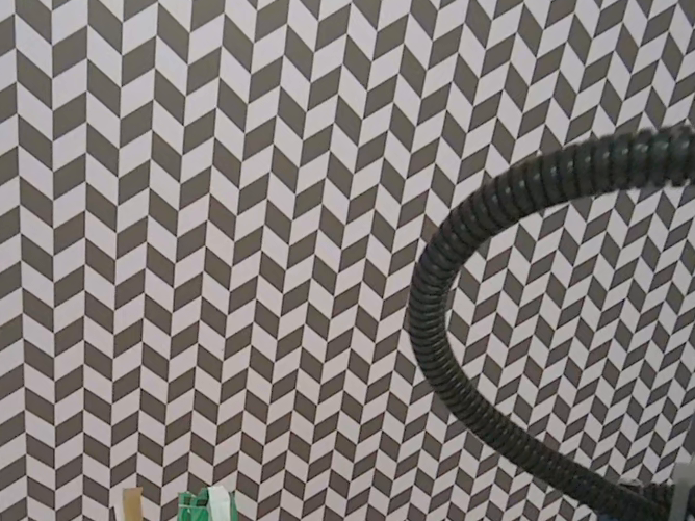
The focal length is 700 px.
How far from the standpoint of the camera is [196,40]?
572mm

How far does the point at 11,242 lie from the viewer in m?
0.538

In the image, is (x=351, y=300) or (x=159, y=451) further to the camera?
(x=351, y=300)

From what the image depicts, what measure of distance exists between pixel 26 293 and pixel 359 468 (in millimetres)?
359

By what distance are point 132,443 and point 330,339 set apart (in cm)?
20.7

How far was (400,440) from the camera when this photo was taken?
0.711 meters

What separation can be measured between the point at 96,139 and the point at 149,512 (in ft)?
1.031

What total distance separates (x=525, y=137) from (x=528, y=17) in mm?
89

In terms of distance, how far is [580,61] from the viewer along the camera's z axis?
2.335 ft

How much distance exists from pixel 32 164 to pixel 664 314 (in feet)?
2.128

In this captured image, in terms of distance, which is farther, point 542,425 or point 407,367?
point 542,425

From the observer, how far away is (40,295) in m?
0.552

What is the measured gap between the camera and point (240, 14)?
58.3 centimetres

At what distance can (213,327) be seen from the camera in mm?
615

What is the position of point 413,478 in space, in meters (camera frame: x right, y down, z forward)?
(0.071, 0.218, 0.725)

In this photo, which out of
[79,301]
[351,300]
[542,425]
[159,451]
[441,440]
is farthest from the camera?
[542,425]

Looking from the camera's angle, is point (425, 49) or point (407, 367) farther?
point (407, 367)

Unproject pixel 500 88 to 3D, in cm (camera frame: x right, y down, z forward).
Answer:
(12.5, -12.6, 68.5)

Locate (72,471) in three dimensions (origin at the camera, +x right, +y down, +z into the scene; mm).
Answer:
(-248, 178, 580)

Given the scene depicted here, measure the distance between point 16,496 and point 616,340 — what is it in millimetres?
633

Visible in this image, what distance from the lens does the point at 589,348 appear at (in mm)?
788

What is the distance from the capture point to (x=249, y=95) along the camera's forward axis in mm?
595

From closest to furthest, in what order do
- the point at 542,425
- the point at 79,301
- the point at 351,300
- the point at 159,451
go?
1. the point at 79,301
2. the point at 159,451
3. the point at 351,300
4. the point at 542,425
